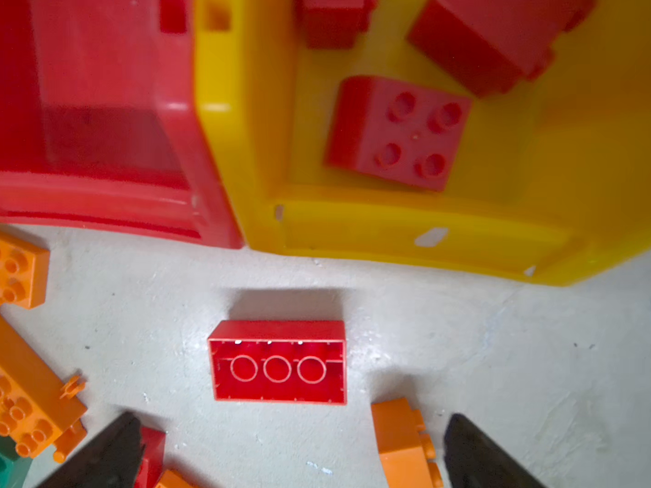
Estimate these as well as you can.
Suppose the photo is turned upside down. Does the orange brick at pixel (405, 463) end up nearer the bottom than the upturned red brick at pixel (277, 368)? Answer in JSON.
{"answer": "no"}
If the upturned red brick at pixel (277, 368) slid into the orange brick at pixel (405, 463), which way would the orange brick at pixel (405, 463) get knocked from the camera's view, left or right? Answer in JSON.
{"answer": "right"}
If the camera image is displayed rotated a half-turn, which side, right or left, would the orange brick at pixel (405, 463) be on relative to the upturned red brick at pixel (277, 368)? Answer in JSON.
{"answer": "left"}
